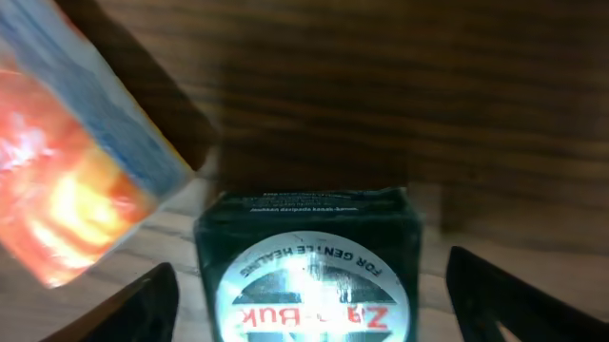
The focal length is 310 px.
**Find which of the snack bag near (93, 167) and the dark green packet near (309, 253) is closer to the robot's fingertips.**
the dark green packet

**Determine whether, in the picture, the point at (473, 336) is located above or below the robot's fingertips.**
below

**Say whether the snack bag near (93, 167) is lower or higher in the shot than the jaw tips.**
higher

